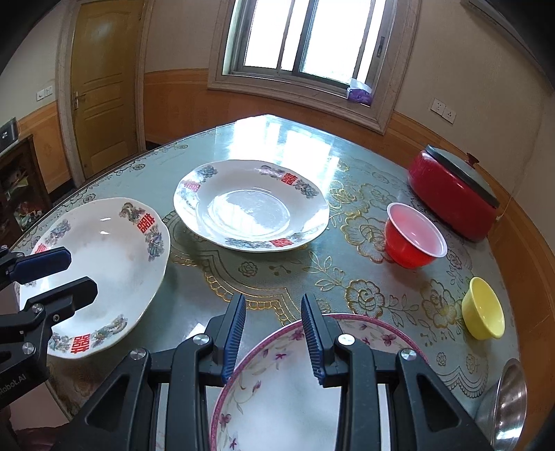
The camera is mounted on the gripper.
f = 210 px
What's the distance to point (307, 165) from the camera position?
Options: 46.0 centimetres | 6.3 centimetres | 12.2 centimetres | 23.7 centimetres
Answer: 46.0 centimetres
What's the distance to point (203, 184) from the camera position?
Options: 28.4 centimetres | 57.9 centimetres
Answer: 28.4 centimetres
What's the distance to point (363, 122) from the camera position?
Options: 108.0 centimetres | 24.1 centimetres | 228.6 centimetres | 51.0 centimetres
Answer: 108.0 centimetres
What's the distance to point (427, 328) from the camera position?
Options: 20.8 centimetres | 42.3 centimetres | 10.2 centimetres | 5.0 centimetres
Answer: 20.8 centimetres
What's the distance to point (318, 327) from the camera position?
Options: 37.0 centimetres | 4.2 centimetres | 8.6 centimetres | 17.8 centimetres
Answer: 8.6 centimetres
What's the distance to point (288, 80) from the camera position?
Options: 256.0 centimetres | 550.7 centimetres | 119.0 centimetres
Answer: 119.0 centimetres
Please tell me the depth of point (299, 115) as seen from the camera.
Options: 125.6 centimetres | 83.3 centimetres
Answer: 125.6 centimetres
